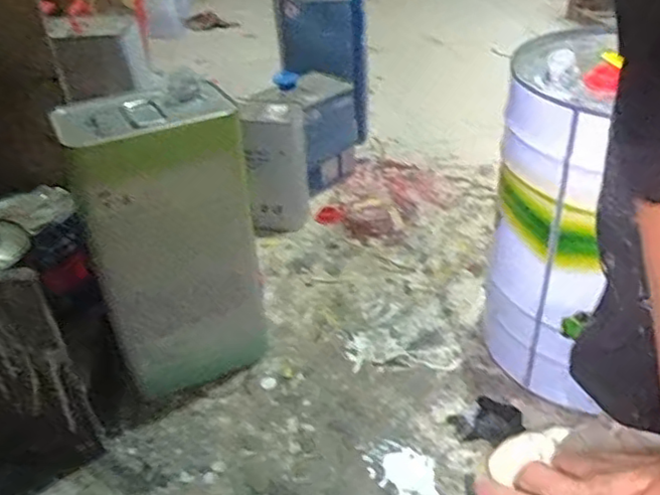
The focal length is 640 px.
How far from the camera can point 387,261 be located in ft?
3.042

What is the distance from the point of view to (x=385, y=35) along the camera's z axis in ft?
5.675

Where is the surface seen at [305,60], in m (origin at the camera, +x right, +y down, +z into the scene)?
(-0.042, -0.315, 1.078)

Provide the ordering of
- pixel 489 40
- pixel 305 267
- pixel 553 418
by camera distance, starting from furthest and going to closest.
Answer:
1. pixel 489 40
2. pixel 305 267
3. pixel 553 418

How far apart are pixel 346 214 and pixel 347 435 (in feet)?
1.389

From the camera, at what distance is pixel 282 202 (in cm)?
97.3

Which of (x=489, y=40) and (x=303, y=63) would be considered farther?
(x=489, y=40)

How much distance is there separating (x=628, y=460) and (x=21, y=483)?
1.810ft

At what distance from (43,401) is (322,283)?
15.43 inches

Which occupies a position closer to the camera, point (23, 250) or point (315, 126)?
point (23, 250)

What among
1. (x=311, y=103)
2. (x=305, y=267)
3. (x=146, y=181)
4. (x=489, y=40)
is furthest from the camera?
(x=489, y=40)

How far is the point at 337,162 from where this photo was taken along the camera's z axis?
1085 millimetres

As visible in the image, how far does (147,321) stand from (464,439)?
35.3 cm

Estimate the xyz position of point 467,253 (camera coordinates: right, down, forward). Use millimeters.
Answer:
(201, 8, 933)

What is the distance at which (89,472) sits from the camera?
648 mm

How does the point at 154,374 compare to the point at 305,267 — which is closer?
the point at 154,374

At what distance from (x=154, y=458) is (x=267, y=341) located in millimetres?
198

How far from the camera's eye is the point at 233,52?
5.860 feet

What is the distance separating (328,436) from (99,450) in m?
0.239

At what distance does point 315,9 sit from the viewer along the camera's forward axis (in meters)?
1.067

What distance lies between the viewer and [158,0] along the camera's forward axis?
1.688 metres

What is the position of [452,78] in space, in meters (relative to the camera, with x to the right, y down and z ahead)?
(0.340, -0.468, 1.772)

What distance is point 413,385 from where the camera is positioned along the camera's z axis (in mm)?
730
